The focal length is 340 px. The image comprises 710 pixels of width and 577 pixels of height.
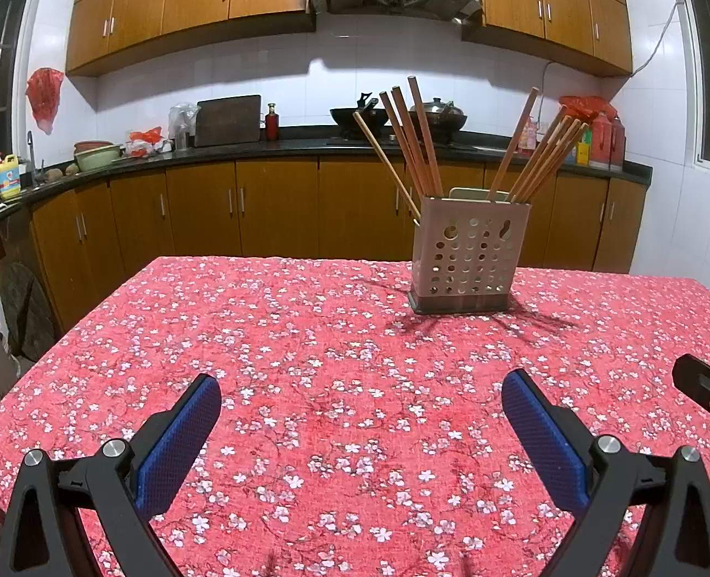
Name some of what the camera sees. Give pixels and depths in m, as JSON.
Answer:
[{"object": "beige perforated utensil holder", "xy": [470, 256], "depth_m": 0.378}, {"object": "table", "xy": [308, 360], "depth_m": 0.322}]

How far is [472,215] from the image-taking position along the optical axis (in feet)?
1.149

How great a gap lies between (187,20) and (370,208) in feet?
4.778

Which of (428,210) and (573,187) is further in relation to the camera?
(573,187)

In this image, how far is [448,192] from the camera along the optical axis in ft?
4.777

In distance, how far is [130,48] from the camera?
4.128ft

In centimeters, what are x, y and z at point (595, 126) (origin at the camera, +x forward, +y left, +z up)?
(148.8, -145.2, 96.4)

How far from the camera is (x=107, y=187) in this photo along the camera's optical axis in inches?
54.02

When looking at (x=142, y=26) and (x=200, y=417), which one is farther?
(x=142, y=26)

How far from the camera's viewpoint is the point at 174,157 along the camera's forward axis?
4.524 ft

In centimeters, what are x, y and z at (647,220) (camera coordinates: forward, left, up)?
(146.2, -178.4, 39.6)

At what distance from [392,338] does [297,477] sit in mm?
192

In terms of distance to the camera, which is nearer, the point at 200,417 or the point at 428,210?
the point at 200,417

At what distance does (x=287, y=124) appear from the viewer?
1.821 meters

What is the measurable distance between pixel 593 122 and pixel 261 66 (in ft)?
6.725

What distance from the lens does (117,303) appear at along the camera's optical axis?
1.309ft

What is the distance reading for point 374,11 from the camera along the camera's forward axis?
146.7 centimetres

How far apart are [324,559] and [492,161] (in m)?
1.599
